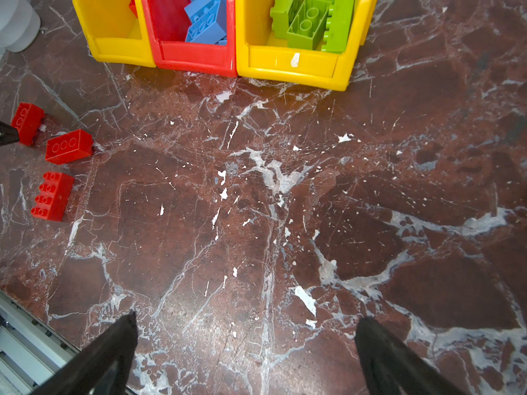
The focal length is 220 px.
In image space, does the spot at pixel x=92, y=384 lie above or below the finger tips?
Below
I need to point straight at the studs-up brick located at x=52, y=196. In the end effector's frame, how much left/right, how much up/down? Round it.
Left 10 in, down 2 in
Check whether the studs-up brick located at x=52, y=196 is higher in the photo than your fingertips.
Yes
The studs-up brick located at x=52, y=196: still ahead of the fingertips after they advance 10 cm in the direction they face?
Yes
